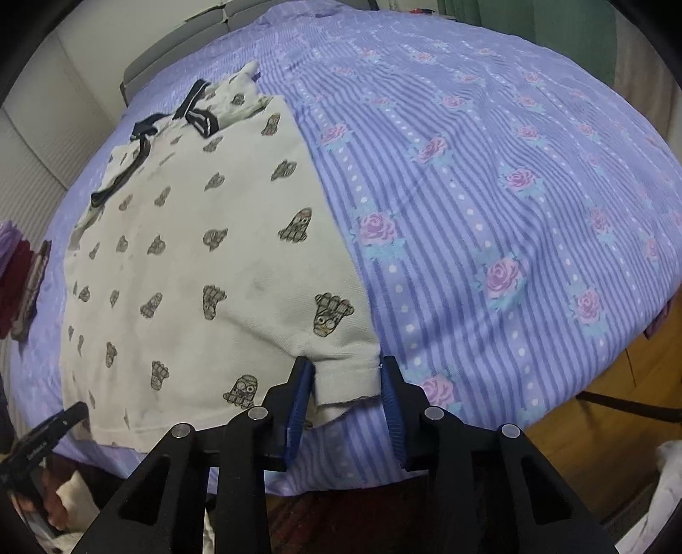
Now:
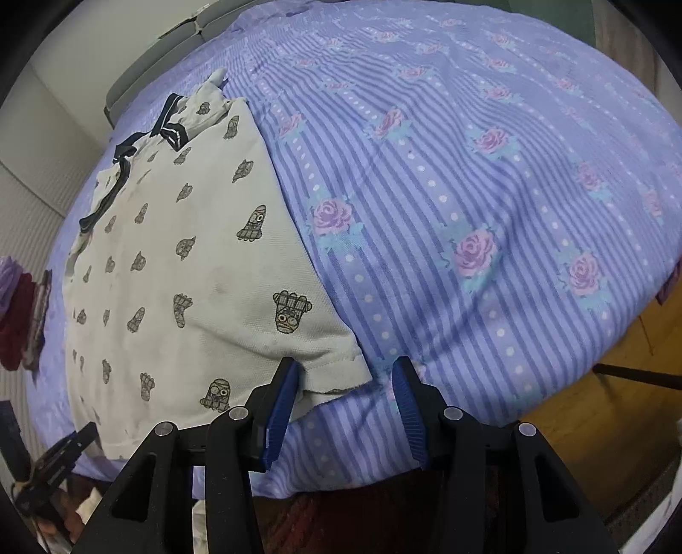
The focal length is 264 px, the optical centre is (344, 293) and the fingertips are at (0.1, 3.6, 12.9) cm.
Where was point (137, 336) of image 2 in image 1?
[152, 322]
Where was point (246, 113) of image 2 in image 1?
[286, 112]
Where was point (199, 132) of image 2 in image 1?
[231, 123]
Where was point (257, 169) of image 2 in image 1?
[300, 172]
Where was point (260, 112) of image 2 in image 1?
[299, 114]
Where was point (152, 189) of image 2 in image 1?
[177, 173]
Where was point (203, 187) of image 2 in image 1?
[237, 180]
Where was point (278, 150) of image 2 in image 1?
[321, 156]
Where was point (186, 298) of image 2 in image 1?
[218, 291]
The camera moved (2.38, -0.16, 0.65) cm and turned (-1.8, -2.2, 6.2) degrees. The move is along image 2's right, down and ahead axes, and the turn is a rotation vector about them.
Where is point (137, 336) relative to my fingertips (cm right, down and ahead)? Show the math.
In image 1: (152, 322)
Lens distortion: too large to triangulate
Depth by eye ≈ 14.4 cm
Right of the camera ≈ -14.9 cm
Down from the camera ≈ 3.1 cm
From the fingertips = (right, down, depth) - fingertips = (-14.9, 3.1, 14.4) - (0.1, 3.6, 12.9) = (-15.0, -0.5, 1.5) cm
Between the fingers? no
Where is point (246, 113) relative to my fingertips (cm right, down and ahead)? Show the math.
In image 1: (286, 112)
Lens distortion: too large to triangulate
Depth by eye ≈ 17.0 cm
Right of the camera ≈ -8.1 cm
Down from the camera ≈ -14.9 cm
From the fingertips = (right, down, depth) - fingertips = (-8.1, -14.9, 17.0) - (0.1, 3.6, 12.9) = (-8.2, -18.5, 4.1) cm
Between the fingers? no
